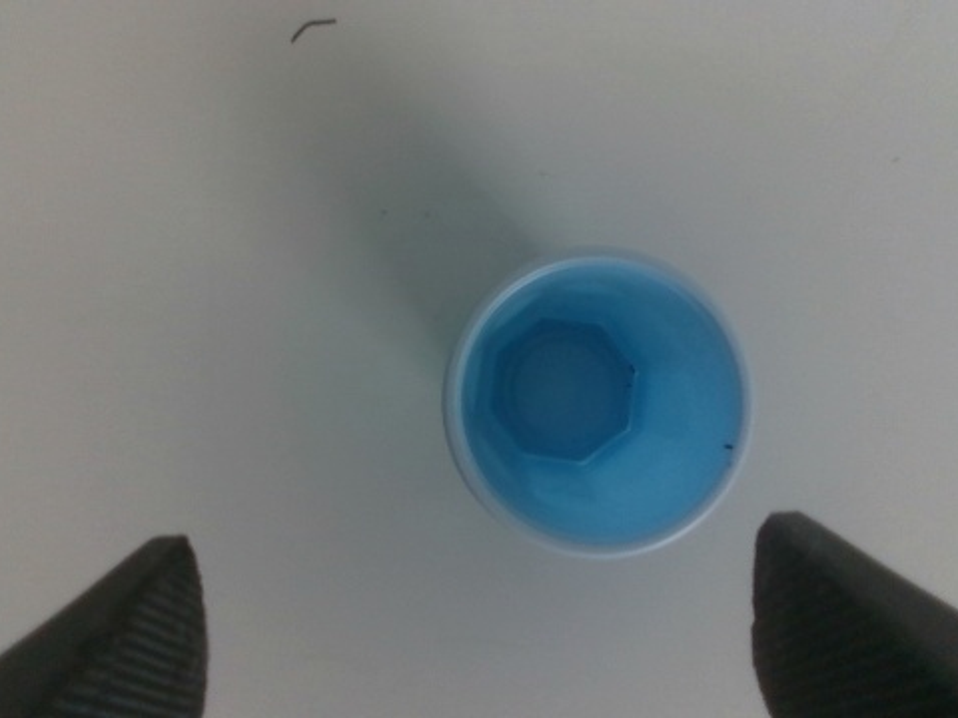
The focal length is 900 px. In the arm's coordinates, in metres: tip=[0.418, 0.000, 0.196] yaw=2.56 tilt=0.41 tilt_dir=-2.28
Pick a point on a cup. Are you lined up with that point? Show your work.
Cup: pixel (597, 399)
Going straight down, the gripper lands at: (447, 482)
Gap right in the image ≈ 0.048 m
Gap up in the image ≈ 0.023 m
Image right, in the arm's axes = (cos(yaw), sin(yaw)) = (cos(2.56), sin(2.56)) = (-0.836, 0.549)
Image up, in the arm's axes = (-sin(yaw), cos(yaw)) = (-0.549, -0.836)
Move = gap right × image right + gap up × image up = 0.048 × (-0.836, 0.549) + 0.023 × (-0.549, -0.836) = (-0.053, 0.007) m
New position = tip + move = (0.418, 0.000) + (-0.053, 0.007) = (0.365, 0.007) m
Distance to move = √((-0.053)² + 0.007²) = 0.053 m
Lined up (within 0.02 m)? 0.053 ≥ 0.02, so no
